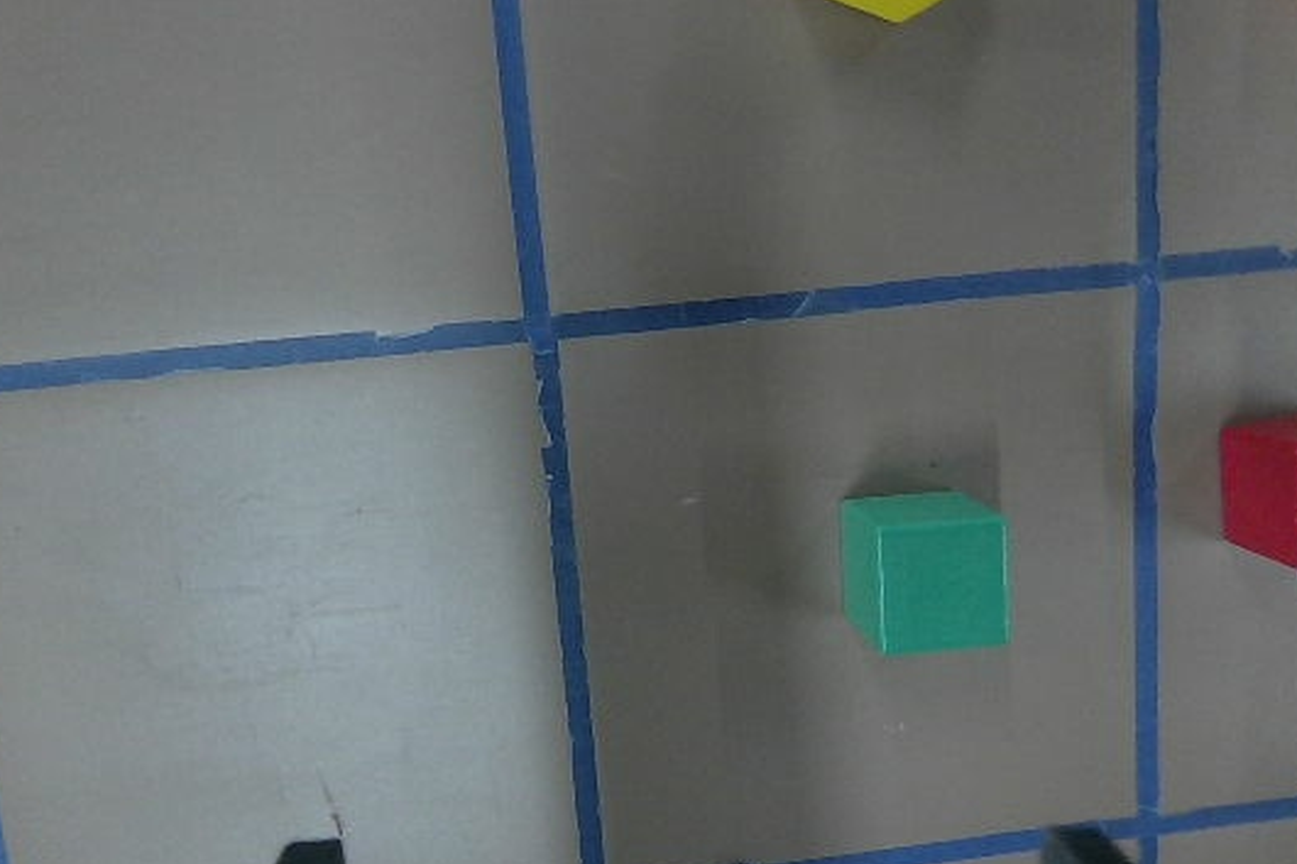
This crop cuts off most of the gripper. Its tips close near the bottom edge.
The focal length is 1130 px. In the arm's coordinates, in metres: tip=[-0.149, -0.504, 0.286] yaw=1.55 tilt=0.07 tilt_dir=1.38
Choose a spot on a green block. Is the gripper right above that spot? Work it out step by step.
Green block: at (923, 556)
Spot straight below the gripper: (580, 506)
Error right in the picture ~ 0.121 m
Error up in the picture ~ -0.013 m
Picture right, in the arm's axes = (cos(yaw), sin(yaw)) = (cos(1.55), sin(1.55)) = (0.021, 1.000)
Picture up, in the arm's axes = (-sin(yaw), cos(yaw)) = (-1.000, 0.021)
Move = error right * picture right + error up * picture up = 0.121 * (0.021, 1.000) + (-0.013) * (-1.000, 0.021) = (0.016, 0.121) m
New position = tip + move = (-0.149, -0.504) + (0.016, 0.121) = (-0.133, -0.383) m
Distance to move = sqrt(0.016**2 + 0.121**2) = 0.122 m
Lined up (within 0.02 m)? 0.122 >= 0.02, so no
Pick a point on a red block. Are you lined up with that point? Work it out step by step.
Red block: at (1293, 471)
Spot straight below the gripper: (580, 506)
Error right in the picture ~ 0.263 m
Error up in the picture ~ 0.012 m
Picture right, in the arm's axes = (cos(yaw), sin(yaw)) = (cos(1.55), sin(1.55)) = (0.021, 1.000)
Picture up, in the arm's axes = (-sin(yaw), cos(yaw)) = (-1.000, 0.021)
Move = error right * picture right + error up * picture up = 0.263 * (0.021, 1.000) + 0.012 * (-1.000, 0.021) = (-0.006, 0.263) m
New position = tip + move = (-0.149, -0.504) + (-0.006, 0.263) = (-0.155, -0.241) m
Distance to move = sqrt((-0.006)**2 + 0.263**2) = 0.263 m
Lined up (within 0.02 m)? 0.263 >= 0.02, so no
